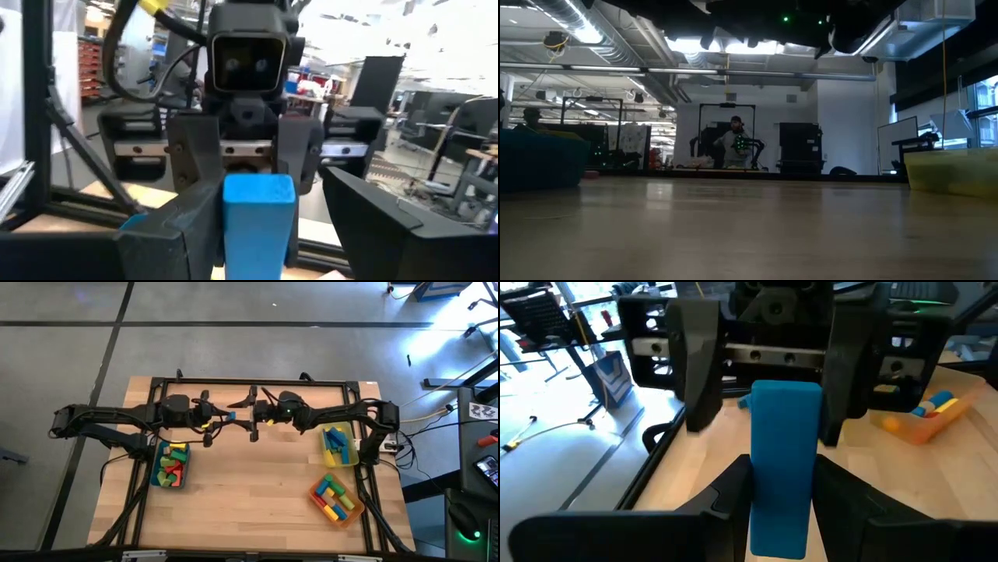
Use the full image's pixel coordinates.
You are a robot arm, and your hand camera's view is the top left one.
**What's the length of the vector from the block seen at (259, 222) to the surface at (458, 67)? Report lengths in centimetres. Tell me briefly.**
roughly 549 centimetres

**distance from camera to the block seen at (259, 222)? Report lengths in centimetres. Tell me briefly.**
Maybe 9 centimetres.

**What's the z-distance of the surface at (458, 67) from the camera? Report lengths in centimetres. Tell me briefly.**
414 centimetres.

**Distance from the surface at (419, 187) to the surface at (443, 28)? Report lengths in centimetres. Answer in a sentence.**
I get 275 centimetres.

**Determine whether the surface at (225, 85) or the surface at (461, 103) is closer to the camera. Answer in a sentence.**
The surface at (225, 85) sits closer.

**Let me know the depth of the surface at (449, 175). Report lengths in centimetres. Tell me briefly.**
367 centimetres or so.

